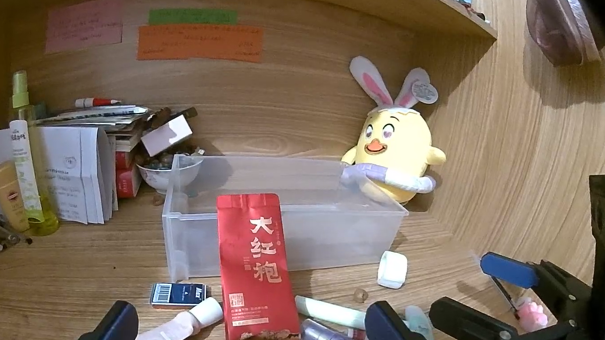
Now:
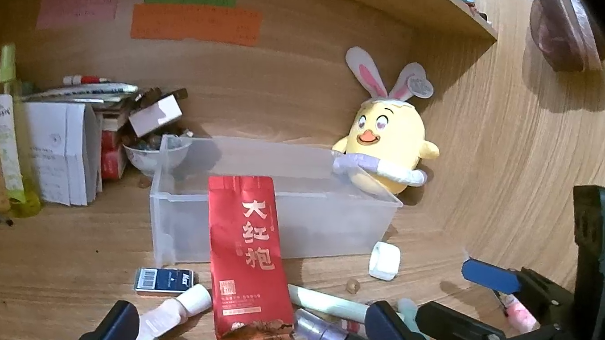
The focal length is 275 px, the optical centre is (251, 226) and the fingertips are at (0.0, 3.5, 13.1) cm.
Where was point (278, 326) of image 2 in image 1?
[285, 336]
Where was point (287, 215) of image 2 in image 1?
[294, 228]
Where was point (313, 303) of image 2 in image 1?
[320, 313]
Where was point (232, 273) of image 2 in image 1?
[241, 286]
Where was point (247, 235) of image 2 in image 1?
[255, 250]
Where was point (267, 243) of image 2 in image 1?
[274, 257]
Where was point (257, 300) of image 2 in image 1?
[265, 311]
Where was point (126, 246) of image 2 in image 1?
[141, 262]
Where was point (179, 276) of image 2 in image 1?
[192, 289]
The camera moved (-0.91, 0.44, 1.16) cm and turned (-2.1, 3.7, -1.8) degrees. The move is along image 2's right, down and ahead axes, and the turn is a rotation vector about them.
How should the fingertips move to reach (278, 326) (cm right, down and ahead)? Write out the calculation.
In image 1: (285, 336)
Lens distortion: small
Without the rotation = (285, 336) rotated by (2.1, -3.7, 1.8) degrees = (264, 325)
Shift in x = 264 - 278 = -14 px
Pixels from centre = 264 - 251 = 13 px
Depth = (focal length · move right - pixels from centre · move ahead) / shift = (275 · (-0.91) - 13 · 1.16) / (-14) = (-250.25 - 15.08) / (-14) = -265.33 / (-14) = 19.0 cm
Right of the camera ≈ 1.9 cm
Down from the camera ≈ 7.3 cm
Offset = (right, down, depth) - fingertips = (1.9, 7.3, 19.0) - (0.0, 3.5, 13.1) = (1.9, 3.8, 5.9) cm
Between the fingers? no
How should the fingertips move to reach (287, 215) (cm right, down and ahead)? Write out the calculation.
In image 1: (294, 228)
Lens distortion: small
Without the rotation = (294, 228) rotated by (2.1, -3.7, 1.8) degrees = (276, 219)
Shift in x = 276 - 287 = -11 px
Pixels from centre = 276 - 251 = 25 px
Depth = (focal length · move right - pixels from centre · move ahead) / shift = (275 · (-0.91) - 25 · 1.16) / (-11) = (-250.25 - 29) / (-11) = -279.25 / (-11) = 25.4 cm
Right of the camera = (x - centre x) · depth / focal length = (287 - 251) · 25.4 / 275 = 3.3 cm
Down from the camera = (y - centre y) · depth / focal length = (215 - 226) · 25.4 / 275 = -1.0 cm
Offset = (right, down, depth) - fingertips = (3.3, -1.0, 25.4) - (0.0, 3.5, 13.1) = (3.3, -4.5, 12.3) cm
Between the fingers? no
